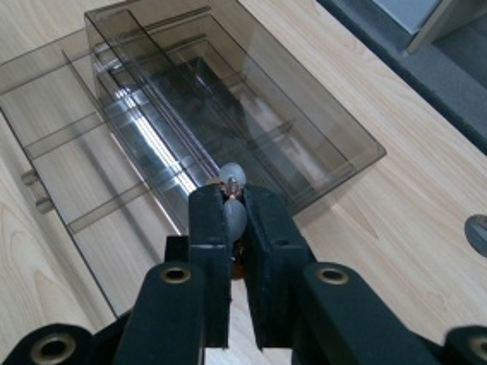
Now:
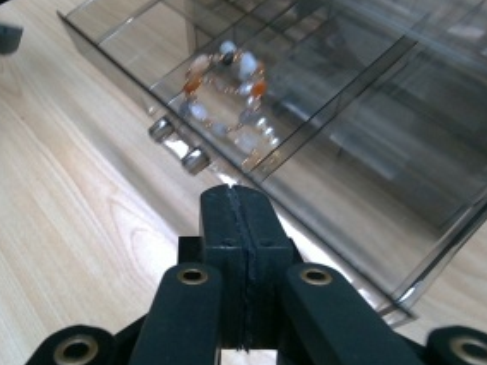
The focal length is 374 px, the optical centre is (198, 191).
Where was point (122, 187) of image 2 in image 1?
[15, 196]
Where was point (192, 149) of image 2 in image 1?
[45, 197]
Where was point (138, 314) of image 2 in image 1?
[1, 293]
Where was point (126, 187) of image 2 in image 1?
[17, 197]
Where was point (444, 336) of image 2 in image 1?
on the gripper
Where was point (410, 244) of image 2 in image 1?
hidden
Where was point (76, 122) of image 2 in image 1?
out of view
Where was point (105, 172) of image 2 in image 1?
[4, 181]
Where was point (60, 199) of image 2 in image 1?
out of view
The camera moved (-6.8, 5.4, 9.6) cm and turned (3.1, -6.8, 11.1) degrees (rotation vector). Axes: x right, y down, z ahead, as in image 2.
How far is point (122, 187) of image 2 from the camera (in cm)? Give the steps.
In image 1: (15, 196)
Lens distortion: small
With the camera's turn undone = (15, 196) rotated by (-3.1, 6.8, -11.1) degrees = (72, 245)
Disparity in y = 245 - 187 = 58 px
Pixels from centre = 245 - 191 = 54 px
Depth = (focal length * move down - pixels from centre * move ahead) / disparity = (374 * 5.4 - 54 * 9.6) / 58 = (2019.6 - 518.4) / 58 = 1501.2 / 58 = 25.9 cm
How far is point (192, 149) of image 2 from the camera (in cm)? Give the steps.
In image 1: (45, 197)
Lens distortion: small
With the camera's turn undone = (45, 197) rotated by (-3.1, 6.8, -11.1) degrees = (100, 241)
Disparity in x = 100 - 192 = -92 px
Pixels from centre = 100 - 198 = -98 px
Depth = (focal length * move right - pixels from centre * move ahead) / disparity = (374 * (-6.8) - (-98) * 9.6) / (-92) = (-2543.2 - (-940.8)) / (-92) = -1602.4 / (-92) = 17.4 cm
